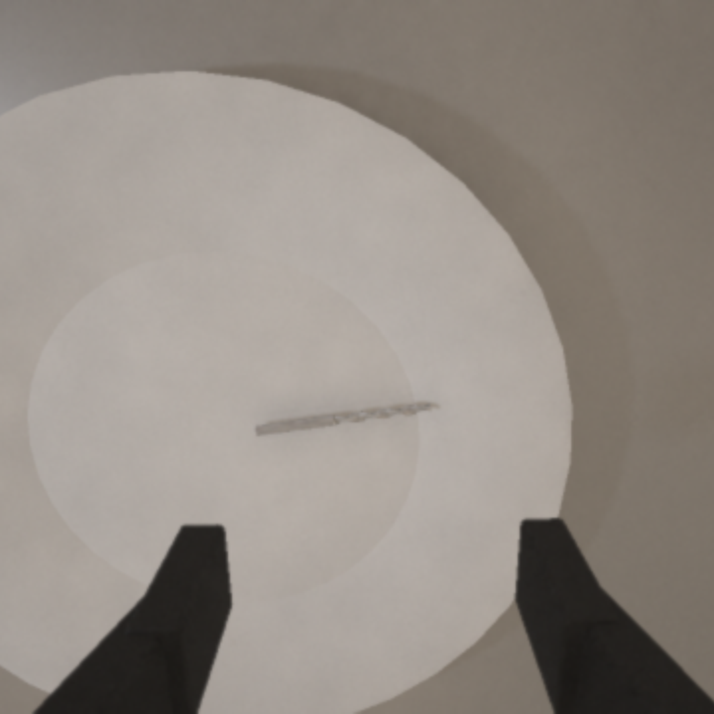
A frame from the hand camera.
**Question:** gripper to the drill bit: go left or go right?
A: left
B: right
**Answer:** A

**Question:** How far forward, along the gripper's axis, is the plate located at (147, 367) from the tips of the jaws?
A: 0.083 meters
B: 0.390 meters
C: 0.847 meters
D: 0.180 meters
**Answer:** A

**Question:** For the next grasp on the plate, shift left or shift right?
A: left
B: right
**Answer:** A

